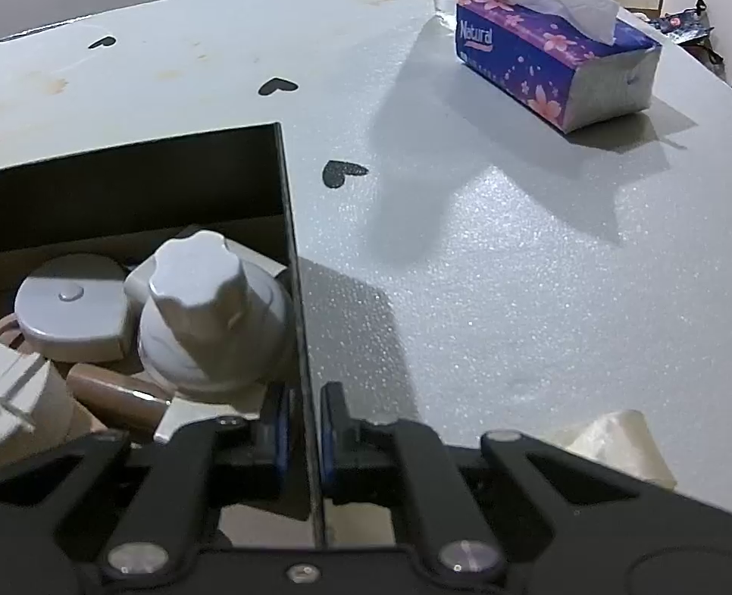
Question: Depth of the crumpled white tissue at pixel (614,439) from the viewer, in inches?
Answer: about 6.9 in

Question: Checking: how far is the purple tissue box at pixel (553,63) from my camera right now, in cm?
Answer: about 29.2 cm

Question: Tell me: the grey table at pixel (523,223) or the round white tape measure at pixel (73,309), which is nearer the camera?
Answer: the round white tape measure

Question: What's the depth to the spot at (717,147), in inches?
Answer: about 12.3 in

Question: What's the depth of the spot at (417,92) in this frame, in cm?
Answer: about 35.2 cm

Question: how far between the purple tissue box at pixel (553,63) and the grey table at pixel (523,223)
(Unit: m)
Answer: about 0.106 m

